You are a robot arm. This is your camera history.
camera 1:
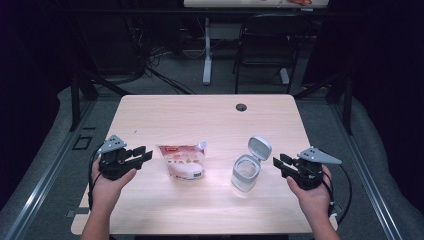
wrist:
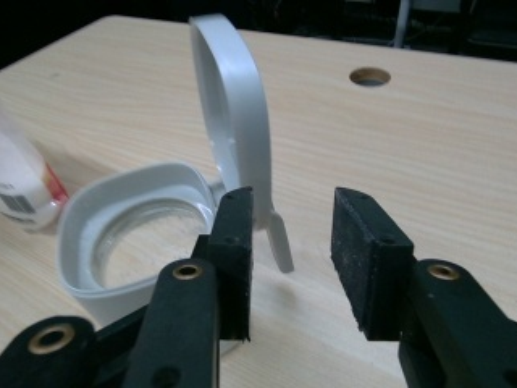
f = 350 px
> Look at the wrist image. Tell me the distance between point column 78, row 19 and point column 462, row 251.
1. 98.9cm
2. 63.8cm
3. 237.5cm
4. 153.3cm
4
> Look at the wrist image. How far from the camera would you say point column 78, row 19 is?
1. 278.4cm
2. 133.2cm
2
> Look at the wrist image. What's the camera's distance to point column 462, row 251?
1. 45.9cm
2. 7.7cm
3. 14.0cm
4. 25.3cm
4
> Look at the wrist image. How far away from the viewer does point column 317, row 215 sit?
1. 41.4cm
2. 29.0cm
2
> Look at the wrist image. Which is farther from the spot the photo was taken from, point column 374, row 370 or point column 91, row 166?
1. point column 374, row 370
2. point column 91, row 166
2
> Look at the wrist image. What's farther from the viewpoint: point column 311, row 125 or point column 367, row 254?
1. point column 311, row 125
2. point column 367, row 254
1
